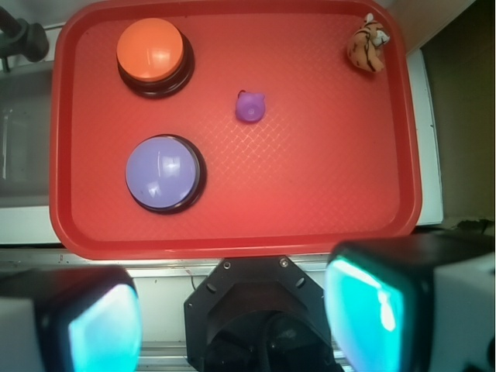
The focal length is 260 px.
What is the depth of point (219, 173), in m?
0.285
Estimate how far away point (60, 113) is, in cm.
27.4
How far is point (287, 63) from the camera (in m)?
0.294
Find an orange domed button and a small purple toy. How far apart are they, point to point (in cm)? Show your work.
Orange domed button: at (150, 49), depth: about 25.6 cm
Small purple toy: at (250, 106), depth: about 26.5 cm
Offset across the image: about 11.8 cm
Depth offset = 26.5 - 25.6 = 0.9 cm
Total distance = sqrt(offset across the image^2 + depth offset^2) = sqrt(11.8^2 + 0.9^2) = 11.8 cm
